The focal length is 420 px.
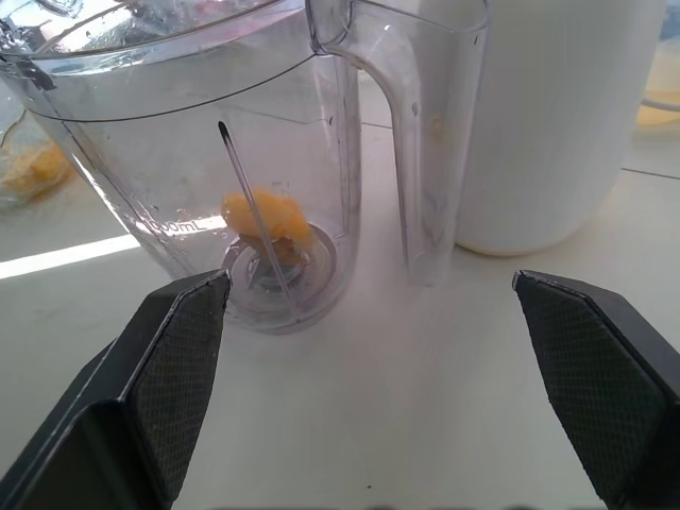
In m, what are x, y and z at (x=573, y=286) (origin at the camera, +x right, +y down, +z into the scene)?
(0.047, 0.006, 0.082)

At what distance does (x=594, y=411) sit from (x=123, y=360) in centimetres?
7.6

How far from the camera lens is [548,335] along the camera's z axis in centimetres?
8.6

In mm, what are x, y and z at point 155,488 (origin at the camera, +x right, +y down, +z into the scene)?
(-27, 35, 62)

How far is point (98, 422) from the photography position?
55mm

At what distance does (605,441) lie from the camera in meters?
0.067

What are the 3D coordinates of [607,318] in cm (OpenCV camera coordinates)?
(4.6, 1.1, 7.0)

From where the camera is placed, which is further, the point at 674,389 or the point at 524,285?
the point at 524,285

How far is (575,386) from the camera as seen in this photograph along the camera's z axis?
75mm

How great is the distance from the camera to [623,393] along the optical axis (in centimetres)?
6.4

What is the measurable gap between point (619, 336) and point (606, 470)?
0.072 feet

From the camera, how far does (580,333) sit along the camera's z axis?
0.244ft

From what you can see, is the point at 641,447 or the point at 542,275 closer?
the point at 641,447

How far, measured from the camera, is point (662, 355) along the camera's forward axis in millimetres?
62

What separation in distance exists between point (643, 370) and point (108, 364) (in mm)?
78

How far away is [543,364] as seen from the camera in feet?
0.287

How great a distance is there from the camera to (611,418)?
2.60 inches

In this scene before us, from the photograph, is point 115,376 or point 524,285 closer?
point 115,376

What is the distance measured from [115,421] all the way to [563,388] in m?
0.077

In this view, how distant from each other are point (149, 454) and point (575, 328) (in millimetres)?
74
